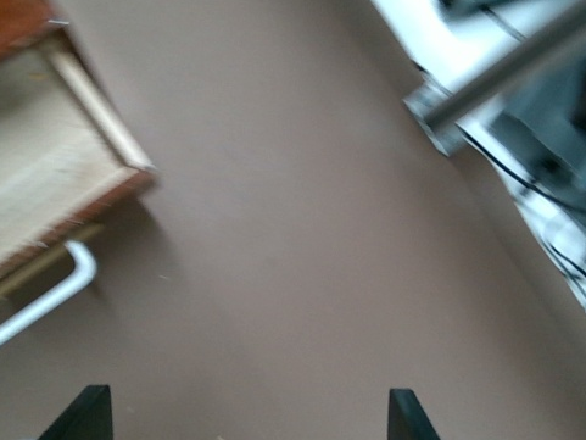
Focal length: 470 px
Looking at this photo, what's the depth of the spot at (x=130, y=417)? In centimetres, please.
49.3 centimetres
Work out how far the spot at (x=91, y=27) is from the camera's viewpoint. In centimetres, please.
54.1 centimetres
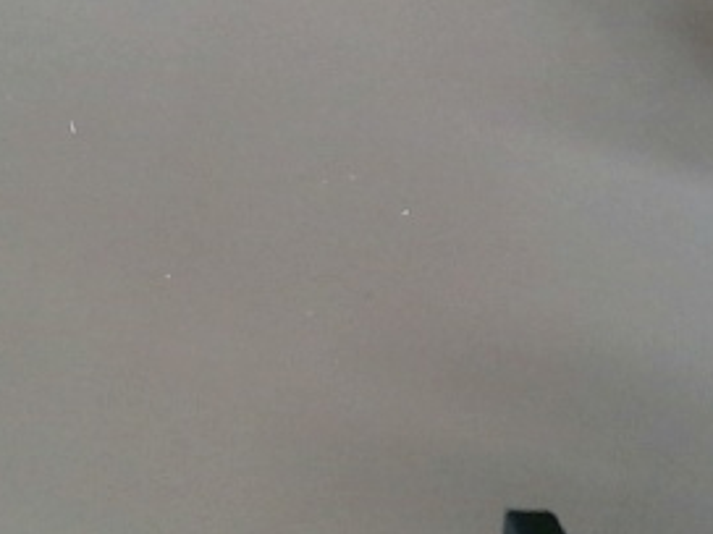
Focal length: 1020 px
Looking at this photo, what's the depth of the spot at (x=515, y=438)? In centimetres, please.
61.1 centimetres
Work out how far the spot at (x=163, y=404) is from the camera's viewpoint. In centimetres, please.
59.2 centimetres
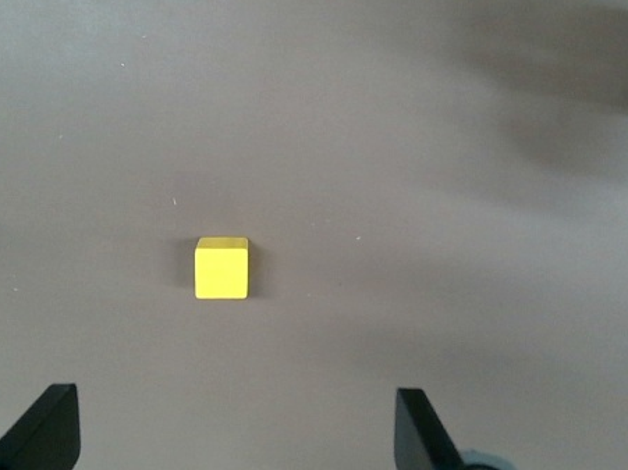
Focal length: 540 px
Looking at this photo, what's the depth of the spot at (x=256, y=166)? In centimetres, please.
53.8 centimetres
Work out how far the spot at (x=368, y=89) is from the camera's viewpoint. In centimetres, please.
52.9 centimetres
